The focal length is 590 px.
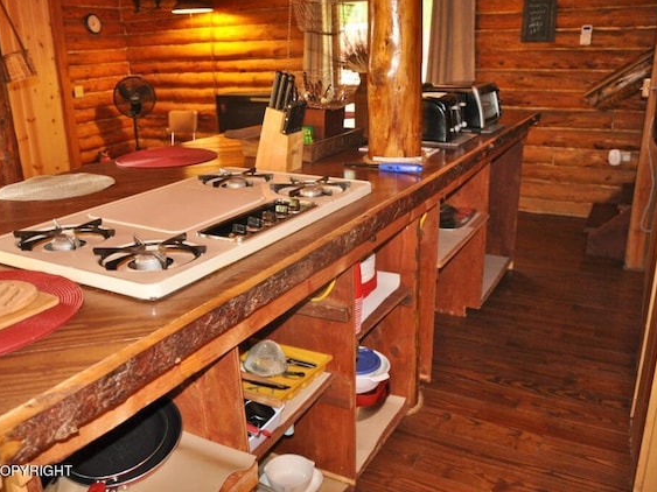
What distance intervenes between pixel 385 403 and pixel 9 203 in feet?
4.80

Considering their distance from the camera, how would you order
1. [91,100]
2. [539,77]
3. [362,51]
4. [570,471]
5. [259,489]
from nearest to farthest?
1. [259,489]
2. [570,471]
3. [362,51]
4. [539,77]
5. [91,100]

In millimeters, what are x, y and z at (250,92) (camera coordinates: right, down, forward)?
(-805, -1580, 6002)

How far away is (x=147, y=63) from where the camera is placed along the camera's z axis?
689cm

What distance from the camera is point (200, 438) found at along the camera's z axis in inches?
50.9

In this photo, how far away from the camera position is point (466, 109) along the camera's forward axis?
2.79 m

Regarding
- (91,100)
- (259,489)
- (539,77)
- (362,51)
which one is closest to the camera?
(259,489)

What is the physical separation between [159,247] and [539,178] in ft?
15.3

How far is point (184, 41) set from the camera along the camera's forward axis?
6527mm

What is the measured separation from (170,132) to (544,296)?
4.60 m

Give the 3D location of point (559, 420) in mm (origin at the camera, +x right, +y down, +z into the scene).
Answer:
(905, 684, 2319)

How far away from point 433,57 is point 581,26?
120cm

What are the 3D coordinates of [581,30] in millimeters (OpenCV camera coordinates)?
(2000, -1702, 4679)

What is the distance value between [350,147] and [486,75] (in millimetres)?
3179

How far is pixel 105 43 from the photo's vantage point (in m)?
6.61

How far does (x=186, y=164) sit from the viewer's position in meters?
2.14

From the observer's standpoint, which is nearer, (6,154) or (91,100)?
(6,154)

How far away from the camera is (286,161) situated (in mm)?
1958

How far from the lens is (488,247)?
12.4 ft

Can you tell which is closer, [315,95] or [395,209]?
[395,209]

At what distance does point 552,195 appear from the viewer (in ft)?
17.0

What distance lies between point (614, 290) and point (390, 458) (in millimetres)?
2070

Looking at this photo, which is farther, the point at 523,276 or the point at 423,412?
the point at 523,276
